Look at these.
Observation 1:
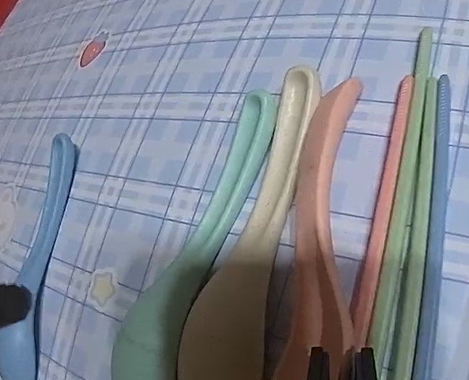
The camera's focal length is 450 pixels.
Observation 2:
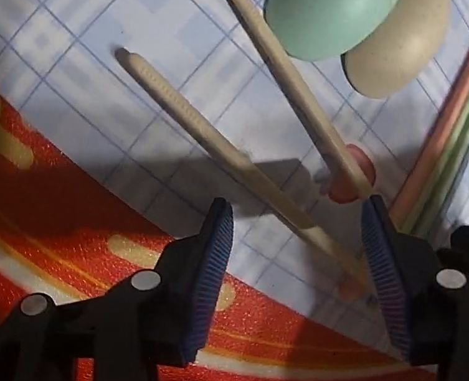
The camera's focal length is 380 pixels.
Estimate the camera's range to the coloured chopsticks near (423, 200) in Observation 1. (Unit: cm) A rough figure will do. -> approximately 14 cm
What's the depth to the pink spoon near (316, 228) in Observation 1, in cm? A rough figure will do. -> approximately 16 cm
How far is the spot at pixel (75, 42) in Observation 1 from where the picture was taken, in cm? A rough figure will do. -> approximately 32 cm
